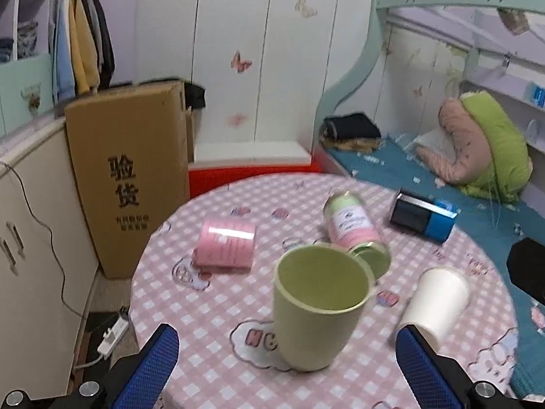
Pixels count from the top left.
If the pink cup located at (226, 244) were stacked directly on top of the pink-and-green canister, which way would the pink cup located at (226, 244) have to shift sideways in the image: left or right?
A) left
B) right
B)
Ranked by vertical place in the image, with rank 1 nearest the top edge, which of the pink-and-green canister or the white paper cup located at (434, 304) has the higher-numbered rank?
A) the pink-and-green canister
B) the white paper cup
B)
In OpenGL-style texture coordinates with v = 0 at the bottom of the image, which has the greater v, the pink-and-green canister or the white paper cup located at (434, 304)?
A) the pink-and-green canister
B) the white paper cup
A)
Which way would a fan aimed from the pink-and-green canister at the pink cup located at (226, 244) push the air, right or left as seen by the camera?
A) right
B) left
B)
